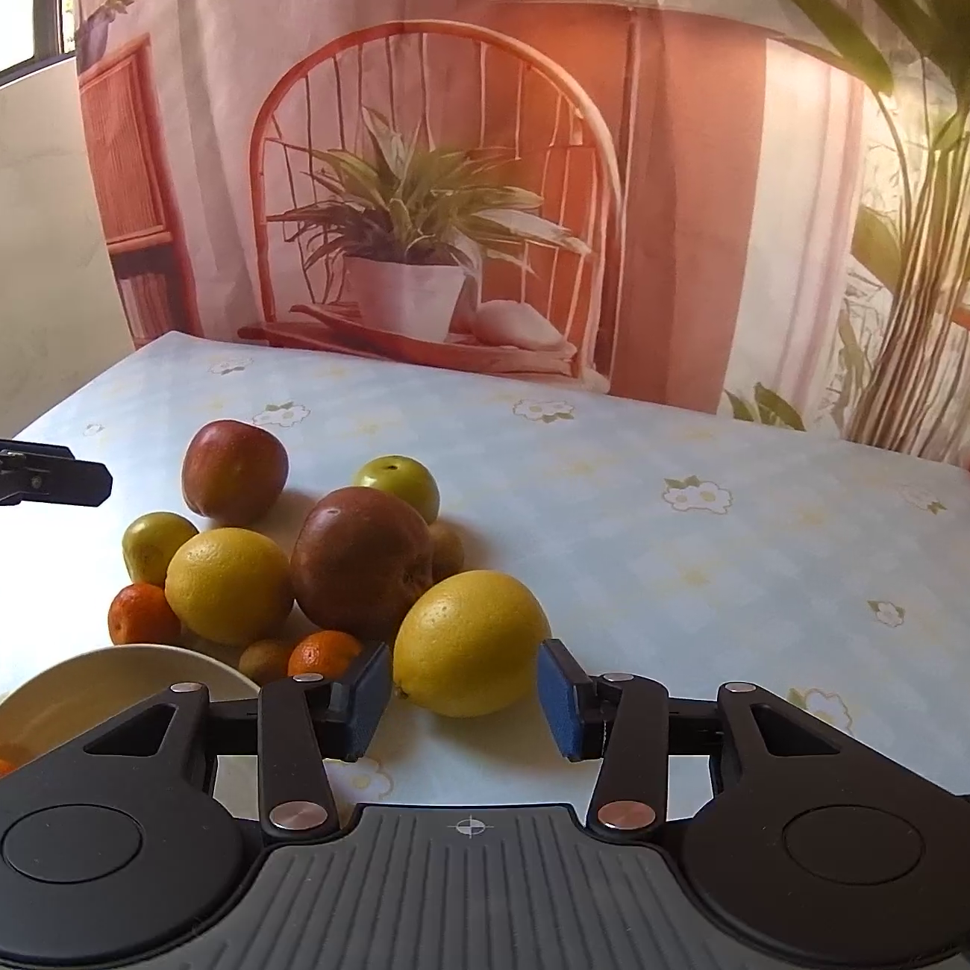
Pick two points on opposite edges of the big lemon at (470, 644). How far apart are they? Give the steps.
Real span ~ 5.9 cm
Edges: (447, 716), (494, 571)
Span in pixels = sqrt((494 - 447)**2 + (716 - 571)**2) = 152 px
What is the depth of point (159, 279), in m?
0.638
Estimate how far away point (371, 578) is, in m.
0.222
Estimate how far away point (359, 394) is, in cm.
43.5
